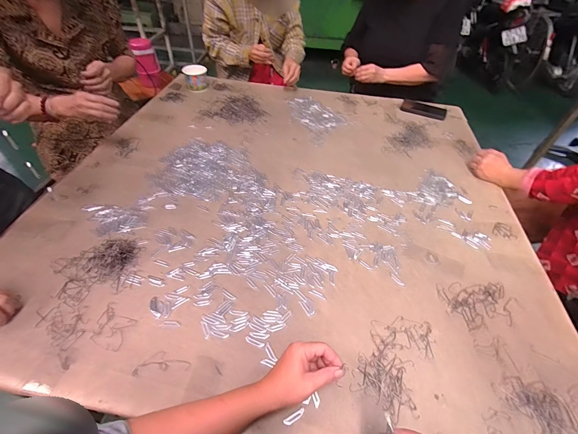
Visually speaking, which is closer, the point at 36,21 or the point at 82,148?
the point at 36,21

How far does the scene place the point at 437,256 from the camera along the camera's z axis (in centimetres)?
65.0

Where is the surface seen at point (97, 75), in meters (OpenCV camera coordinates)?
(-0.574, -0.423, 0.844)

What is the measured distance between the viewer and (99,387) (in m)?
0.436

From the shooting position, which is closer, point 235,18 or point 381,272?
point 381,272

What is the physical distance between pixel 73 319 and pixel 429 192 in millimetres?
881

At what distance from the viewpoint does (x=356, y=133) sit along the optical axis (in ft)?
3.324

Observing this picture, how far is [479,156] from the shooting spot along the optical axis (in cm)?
85.8

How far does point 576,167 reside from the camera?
660mm

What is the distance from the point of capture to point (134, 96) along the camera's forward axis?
1564 millimetres

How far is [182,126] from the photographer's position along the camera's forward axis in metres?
0.967

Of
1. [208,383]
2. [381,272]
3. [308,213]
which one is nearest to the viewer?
[208,383]

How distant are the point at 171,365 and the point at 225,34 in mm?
1400

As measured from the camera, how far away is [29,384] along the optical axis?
16.76 inches

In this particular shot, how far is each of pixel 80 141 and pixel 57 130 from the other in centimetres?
7.1

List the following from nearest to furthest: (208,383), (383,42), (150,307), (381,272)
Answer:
(208,383) < (150,307) < (381,272) < (383,42)

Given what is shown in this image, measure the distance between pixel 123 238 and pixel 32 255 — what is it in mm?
203

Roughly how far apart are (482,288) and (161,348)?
0.642 metres

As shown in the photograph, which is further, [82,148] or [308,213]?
[82,148]

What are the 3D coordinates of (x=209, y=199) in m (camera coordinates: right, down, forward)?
(-0.209, -0.045, 0.740)

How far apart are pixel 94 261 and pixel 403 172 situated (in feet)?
2.727

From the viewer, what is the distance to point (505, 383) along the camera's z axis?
474mm

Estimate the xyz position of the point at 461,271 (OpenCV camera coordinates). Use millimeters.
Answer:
(382, 121, 626)
